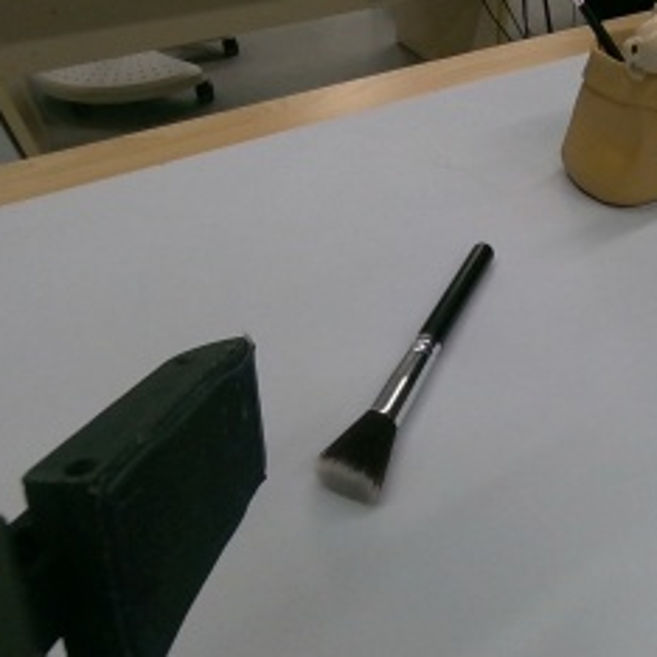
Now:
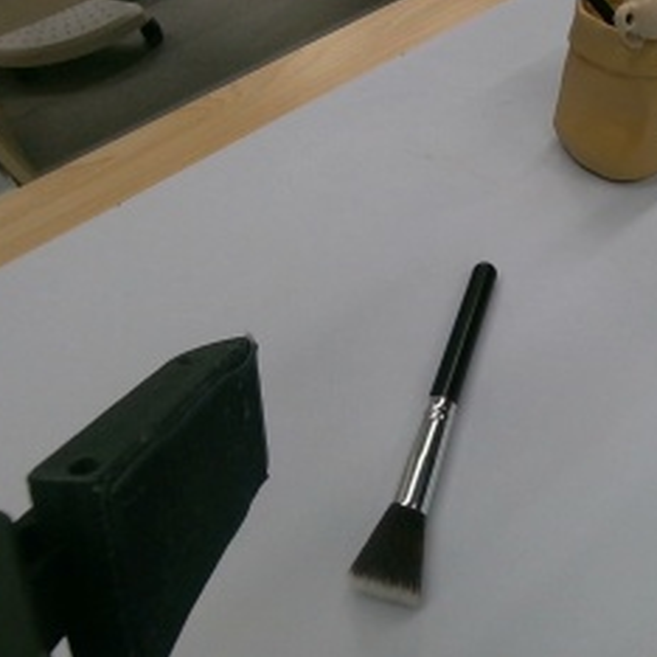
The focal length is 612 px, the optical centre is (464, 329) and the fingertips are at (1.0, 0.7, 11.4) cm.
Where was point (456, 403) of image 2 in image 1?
[441, 345]
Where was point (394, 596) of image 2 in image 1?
[356, 480]
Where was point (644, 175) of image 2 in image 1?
[635, 202]
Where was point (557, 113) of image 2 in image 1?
[565, 142]
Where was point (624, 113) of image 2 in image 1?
[622, 138]
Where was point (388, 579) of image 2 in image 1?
[354, 464]
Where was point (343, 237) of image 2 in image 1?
[358, 214]
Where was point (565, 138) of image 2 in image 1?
[570, 164]
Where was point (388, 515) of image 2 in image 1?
[364, 418]
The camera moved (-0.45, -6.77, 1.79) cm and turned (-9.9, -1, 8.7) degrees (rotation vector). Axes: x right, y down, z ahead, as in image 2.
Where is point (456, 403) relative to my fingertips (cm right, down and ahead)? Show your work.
In image 1: (441, 345)
Lens distortion: small
Corrected for the turn = (441, 345) rotated by (9.9, 1, -8.7) degrees = (446, 242)
Parallax in y = 242 − 403 = -161 px
Pixels from centre = 242 − 329 = -87 px
Depth = (focal length × move down − pixels from centre × move ahead) ÷ parallax = (612 × (-6.77) − (-87) × 1.79) ÷ (-161) = (-4143.24 − (-155.73)) ÷ (-161) = -3987.51 ÷ (-161) = 24.8 cm
Right of the camera = (x − centre x) × depth ÷ focal length = (456 − 464) × 24.8 ÷ 612 = -0.3 cm
Down from the camera = (y − centre y) × depth ÷ focal length = (403 − 329) × 24.8 ÷ 612 = 3.0 cm
From the fingertips = (right, down, depth) − fingertips = (-0.3, 3.0, 24.8) − (1.0, 0.7, 11.4) = (-1.3, 2.3, 13.4) cm
Is that point where the fingertips would close? no
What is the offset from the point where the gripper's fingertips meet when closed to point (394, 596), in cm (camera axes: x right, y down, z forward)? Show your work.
In image 1: (356, 480)
Lens distortion: small
Corrected for the turn = (356, 480) rotated by (9.9, 1, -8.7) degrees = (385, 385)
Parallax in y = 385 − 596 = -211 px
Pixels from centre = 385 − 329 = 56 px
Depth = (focal length × move down − pixels from centre × move ahead) ÷ parallax = (612 × (-6.77) − 56 × 1.79) ÷ (-211) = (-4143.24 − 100.24) ÷ (-211) = -4243.48 ÷ (-211) = 20.1 cm
Right of the camera = (x − centre x) × depth ÷ focal length = (394 − 464) × 20.1 ÷ 612 = -2.3 cm
Down from the camera = (y − centre y) × depth ÷ focal length = (596 − 329) × 20.1 ÷ 612 = 8.8 cm
From the fingertips = (right, down, depth) − fingertips = (-2.3, 8.8, 20.1) − (1.0, 0.7, 11.4) = (-3.3, 8.1, 8.7) cm
Is that point where the fingertips would close? no
